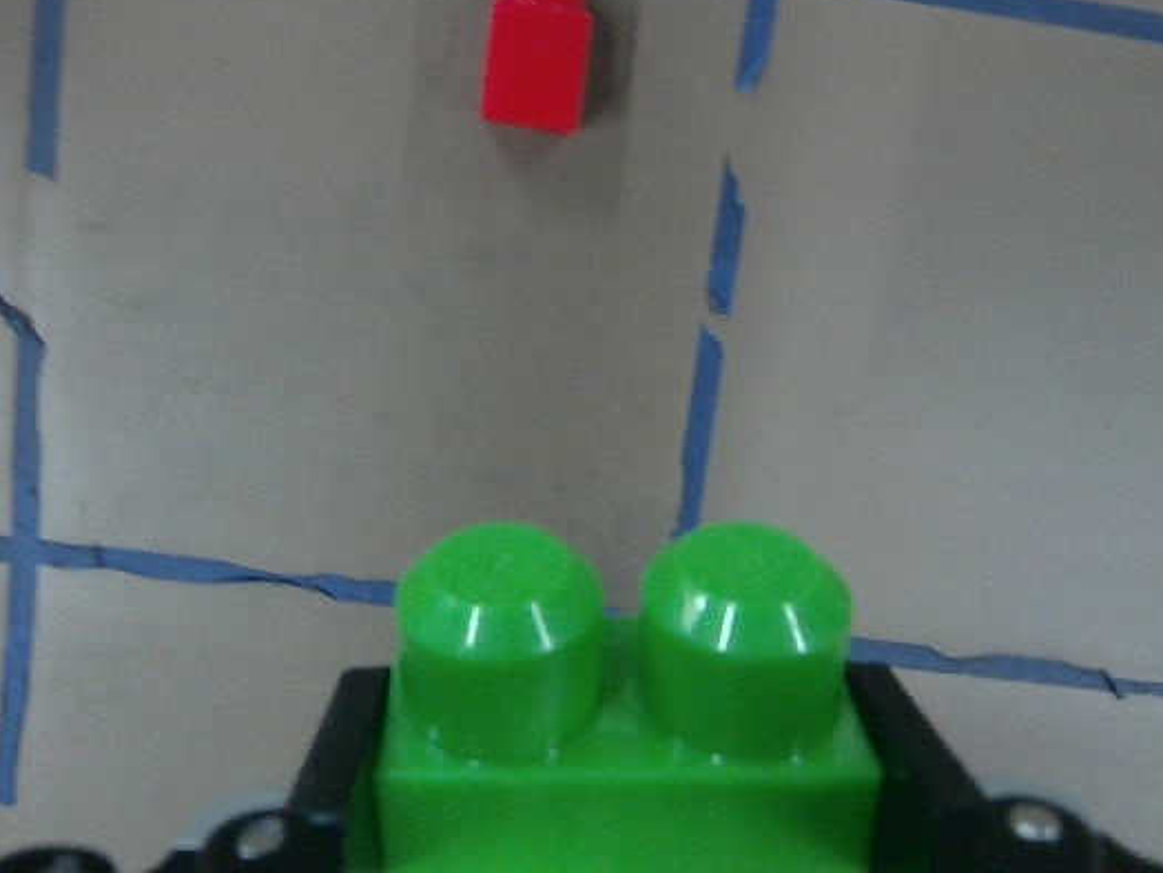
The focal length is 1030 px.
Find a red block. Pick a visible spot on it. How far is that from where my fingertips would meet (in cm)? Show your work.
Where the fingertips would meet: pixel (611, 712), depth ≈ 16.0 cm
Red block: pixel (539, 43), depth ≈ 32.1 cm
Ahead = object depth − fingertip depth = 32.1 − 16.0 = 16.1 cm
Right of the fingertips ≈ -1.1 cm
Down from the fingertips ≈ -15.1 cm
Straight-line distance = √(ahead² + right² + down²) = √(16.1² + (-1.1)² + (-15.1)²) = 22.1 cm
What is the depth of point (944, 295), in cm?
37.2
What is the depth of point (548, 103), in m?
0.33
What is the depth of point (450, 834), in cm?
12.8
